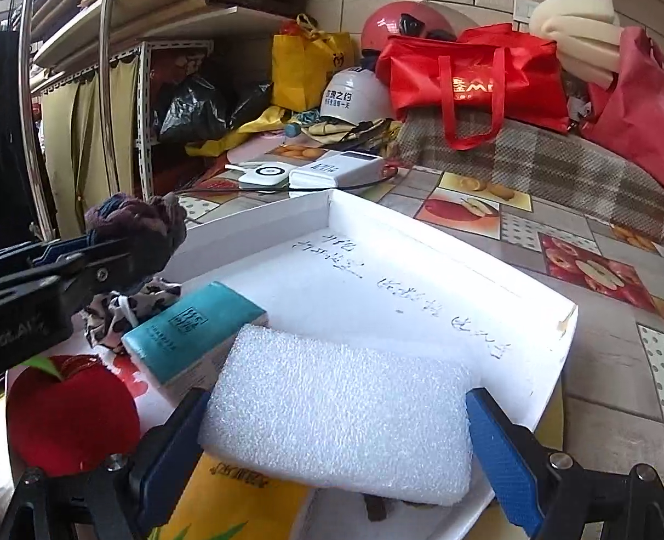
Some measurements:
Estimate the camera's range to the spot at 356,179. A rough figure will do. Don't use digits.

forty-two centimetres

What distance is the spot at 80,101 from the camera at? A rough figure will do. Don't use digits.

ninety-five centimetres

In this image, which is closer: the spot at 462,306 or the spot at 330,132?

the spot at 462,306

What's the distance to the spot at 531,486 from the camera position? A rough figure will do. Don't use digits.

six centimetres

